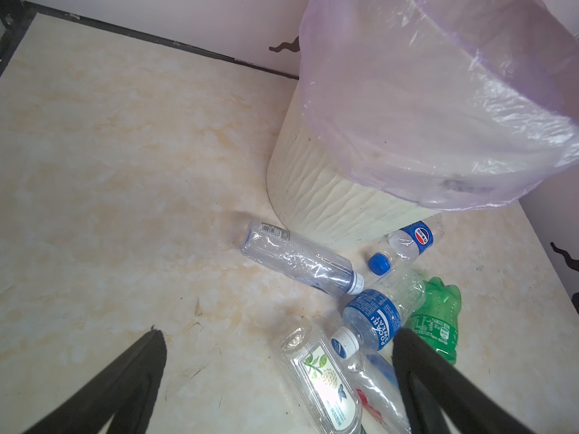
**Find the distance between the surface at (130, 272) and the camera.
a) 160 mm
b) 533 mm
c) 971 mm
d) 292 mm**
d

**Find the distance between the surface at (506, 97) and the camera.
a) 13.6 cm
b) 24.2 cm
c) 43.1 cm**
a

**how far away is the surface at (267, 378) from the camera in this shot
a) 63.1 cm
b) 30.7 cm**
b

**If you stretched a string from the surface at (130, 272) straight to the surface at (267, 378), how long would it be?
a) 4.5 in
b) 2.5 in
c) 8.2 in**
c

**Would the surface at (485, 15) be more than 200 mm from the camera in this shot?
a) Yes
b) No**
a

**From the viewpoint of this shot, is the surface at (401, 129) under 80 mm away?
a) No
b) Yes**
a

